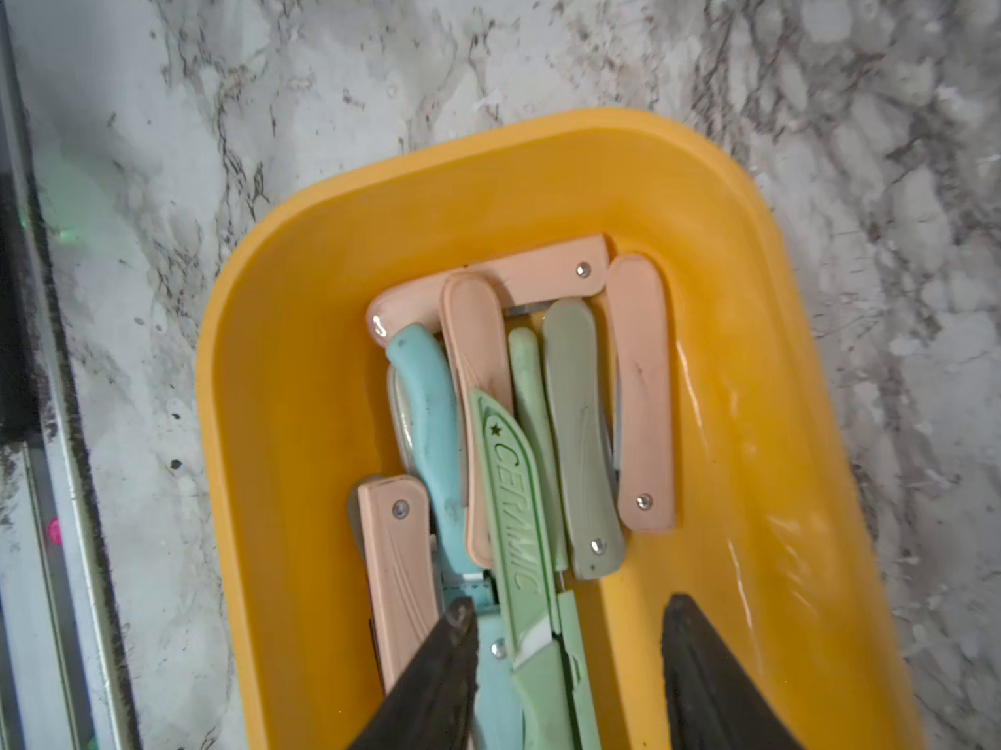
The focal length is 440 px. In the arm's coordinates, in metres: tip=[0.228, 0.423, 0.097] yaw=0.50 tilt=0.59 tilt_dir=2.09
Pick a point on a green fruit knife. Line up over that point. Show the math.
Green fruit knife: pixel (516, 500)
Spot straight below the gripper: (564, 551)
Gap right in the image ~ -0.016 m
Gap up in the image ~ 0.017 m
Image right, in the arm's axes = (cos(yaw), sin(yaw)) = (cos(0.50), sin(0.50)) = (0.878, 0.479)
Image up, in the arm's axes = (-sin(yaw), cos(yaw)) = (-0.479, 0.878)
Move = gap right * image right + gap up * image up = -0.016 * (0.878, 0.479) + 0.017 * (-0.479, 0.878) = (-0.022, 0.007) m
Goal = tip + move = (0.228, 0.423) + (-0.022, 0.007) = (0.206, 0.430) m
Distance to move = sqrt((-0.022)**2 + 0.007**2) = 0.023 m
Lined up before moving (within 0.02 m)? 0.023 >= 0.02, so no
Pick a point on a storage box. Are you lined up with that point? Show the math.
Storage box: pixel (405, 180)
Spot straight below the gripper: (564, 551)
Gap right in the image ~ -0.045 m
Gap up in the image ~ 0.102 m
Image right, in the arm's axes = (cos(yaw), sin(yaw)) = (cos(0.50), sin(0.50)) = (0.878, 0.479)
Image up, in the arm's axes = (-sin(yaw), cos(yaw)) = (-0.479, 0.878)
Move = gap right * image right + gap up * image up = -0.045 * (0.878, 0.479) + 0.102 * (-0.479, 0.878) = (-0.088, 0.068) m
Goal = tip + move = (0.228, 0.423) + (-0.088, 0.068) = (0.140, 0.491) m
Distance to move = sqrt((-0.088)**2 + 0.068**2) = 0.111 m
Lined up (within 0.02 m)? 0.111 >= 0.02, so no
